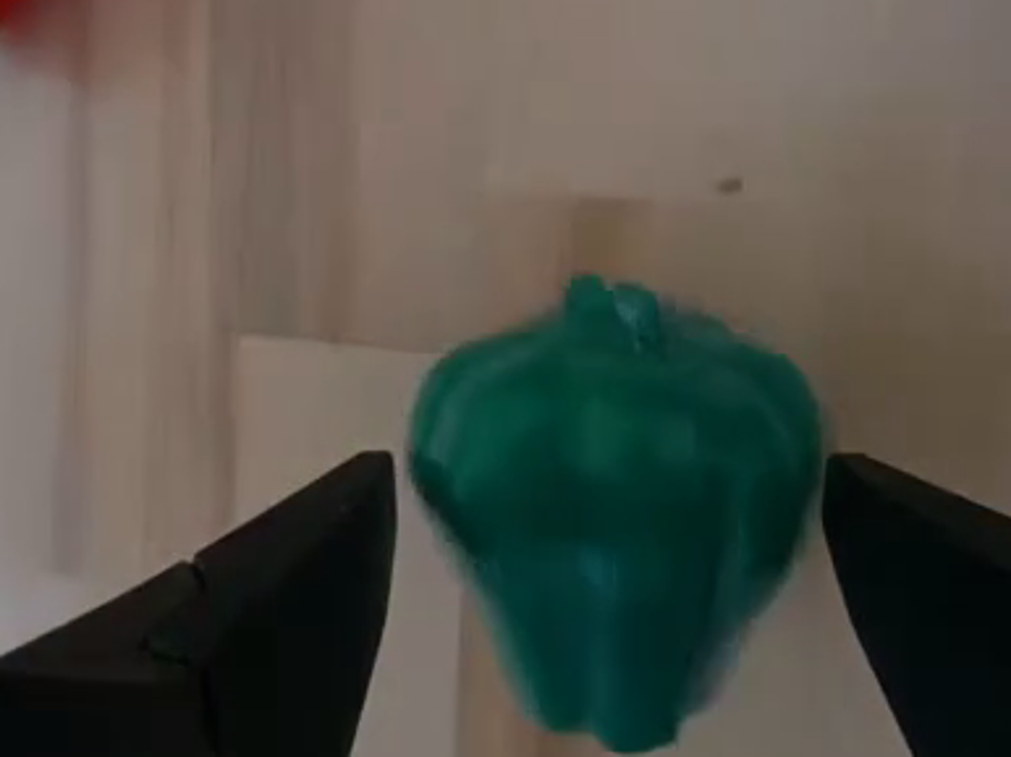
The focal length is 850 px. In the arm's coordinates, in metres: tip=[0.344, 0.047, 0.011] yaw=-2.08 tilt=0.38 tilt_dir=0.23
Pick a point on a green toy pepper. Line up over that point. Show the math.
Green toy pepper: at (614, 525)
Where the gripper would land: (614, 498)
Error right in the picture ≈ 0.003 m
Error up in the picture ≈ 0.002 m
Picture right, in the arm's axes = (cos(yaw), sin(yaw)) = (cos(-2.08), sin(-2.08)) = (-0.487, -0.873)
Picture up, in the arm's axes = (-sin(yaw), cos(yaw)) = (0.873, -0.487)
Move = error right · picture right + error up · picture up = 0.003 · (-0.487, -0.873) + 0.002 · (0.873, -0.487) = (0.000, -0.004) m
Goal = tip + move = (0.344, 0.047) + (0.000, -0.004) = (0.344, 0.043) m
Distance to move = √(0.000² + (-0.004)²) = 0.004 m
Lined up already (within 0.02 m)? 0.004 < 0.02, so yes
